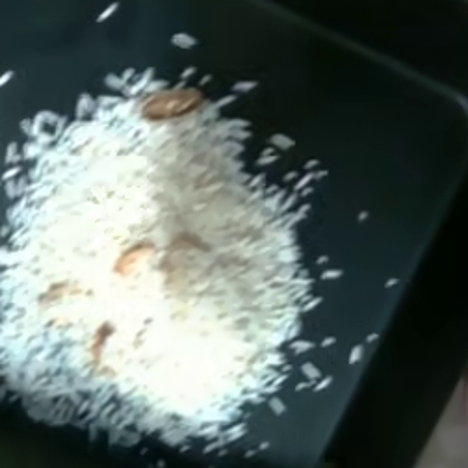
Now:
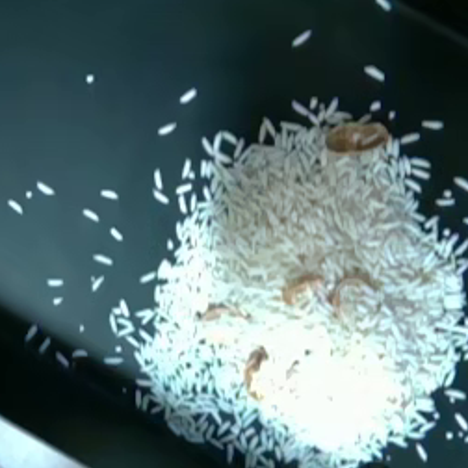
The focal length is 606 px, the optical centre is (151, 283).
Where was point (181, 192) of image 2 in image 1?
[8, 176]
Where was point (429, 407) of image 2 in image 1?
[278, 361]
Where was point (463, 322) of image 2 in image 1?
[299, 274]
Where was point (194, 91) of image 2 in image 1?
[9, 75]
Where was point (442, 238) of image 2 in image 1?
[268, 195]
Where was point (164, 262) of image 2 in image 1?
[1, 249]
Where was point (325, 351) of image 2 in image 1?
[166, 318]
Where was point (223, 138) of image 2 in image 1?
[44, 118]
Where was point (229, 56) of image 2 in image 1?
[38, 35]
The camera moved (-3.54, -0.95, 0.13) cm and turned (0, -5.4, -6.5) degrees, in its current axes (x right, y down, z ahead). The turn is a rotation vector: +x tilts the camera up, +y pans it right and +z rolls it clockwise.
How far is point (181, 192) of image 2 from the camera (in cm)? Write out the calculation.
In image 1: (8, 176)
Lens distortion: small
Without the rotation = (8, 176) rotated by (0, 5.4, 6.5) degrees = (80, 166)
Disparity in x = 80 - 181 = -101 px
Pixels from centre = 80 - 151 = -71 px
Depth = (focal length * move right - pixels from centre * move ahead) / disparity = (606 * (-3.54) - (-71) * 0.13) / (-101) = (-2145.24 - (-9.23)) / (-101) = -2136.01 / (-101) = 21.1 cm
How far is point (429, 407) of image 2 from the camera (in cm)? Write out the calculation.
In image 1: (278, 361)
Lens distortion: small
Without the rotation = (278, 361) rotated by (0, 5.4, 6.5) degrees = (329, 380)
Disparity in x = 329 - 429 = -100 px
Pixels from centre = 329 - 151 = 178 px
Depth = (focal length * move right - pixels from centre * move ahead) / disparity = (606 * (-3.54) - 178 * 0.13) / (-100) = (-2145.24 - 23.14) / (-100) = -2168.38 / (-100) = 21.7 cm
